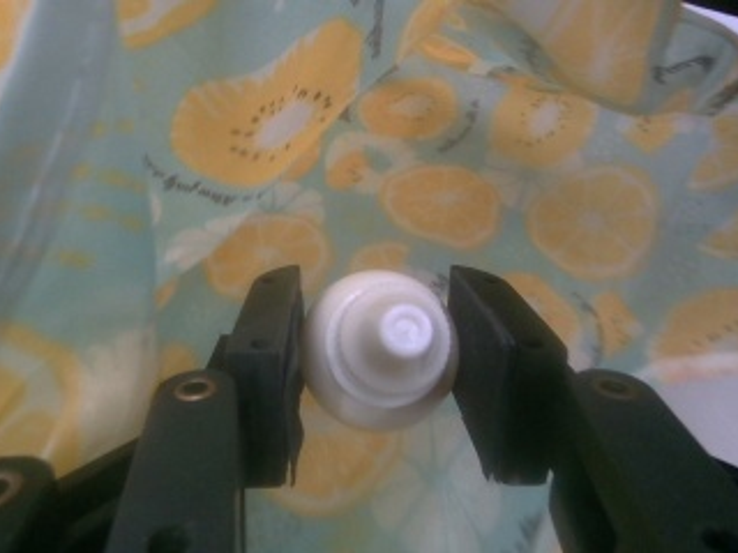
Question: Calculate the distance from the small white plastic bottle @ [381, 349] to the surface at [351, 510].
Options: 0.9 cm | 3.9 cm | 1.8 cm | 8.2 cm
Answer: 8.2 cm

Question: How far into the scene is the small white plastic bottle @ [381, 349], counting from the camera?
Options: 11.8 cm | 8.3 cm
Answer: 8.3 cm

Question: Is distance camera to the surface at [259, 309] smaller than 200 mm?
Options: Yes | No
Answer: Yes

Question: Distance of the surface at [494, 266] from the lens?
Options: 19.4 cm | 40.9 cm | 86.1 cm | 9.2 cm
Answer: 19.4 cm

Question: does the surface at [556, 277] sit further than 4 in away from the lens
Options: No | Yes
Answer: Yes

